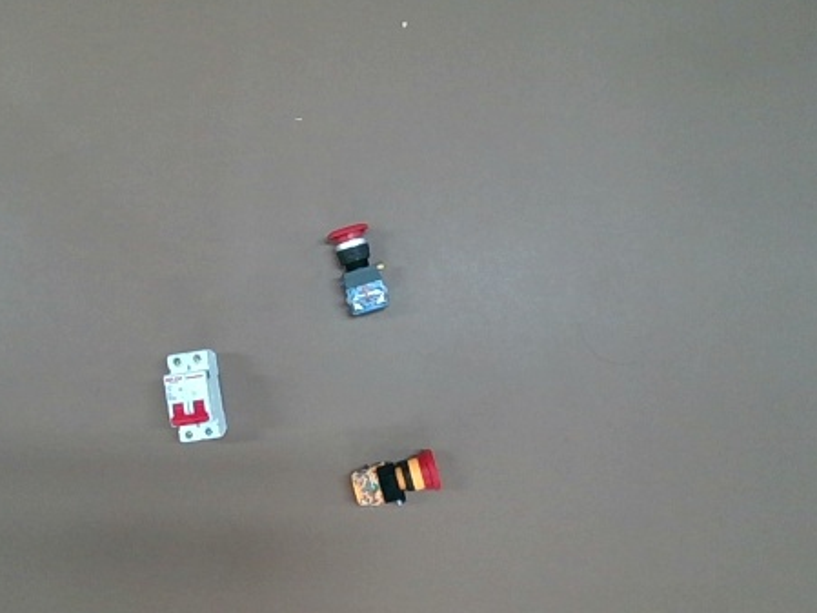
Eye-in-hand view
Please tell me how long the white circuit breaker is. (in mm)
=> 79 mm
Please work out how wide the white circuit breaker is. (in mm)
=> 44 mm
